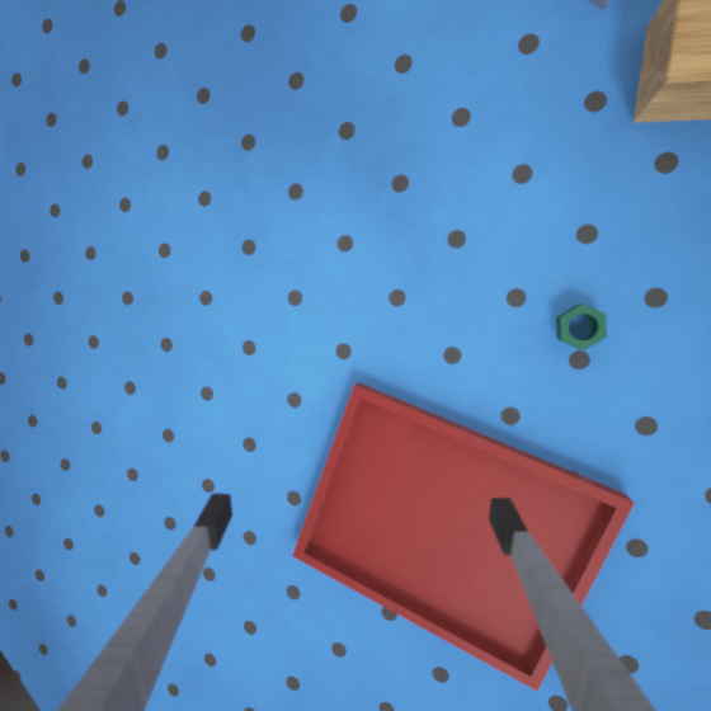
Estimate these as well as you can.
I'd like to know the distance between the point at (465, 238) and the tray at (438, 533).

approximately 16.2 centimetres

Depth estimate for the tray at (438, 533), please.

approximately 22.2 centimetres

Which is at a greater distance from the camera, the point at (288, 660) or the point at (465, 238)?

the point at (288, 660)

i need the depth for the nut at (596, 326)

approximately 19.0 centimetres

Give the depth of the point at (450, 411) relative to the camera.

approximately 21.8 centimetres

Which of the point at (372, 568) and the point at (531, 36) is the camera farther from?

the point at (372, 568)

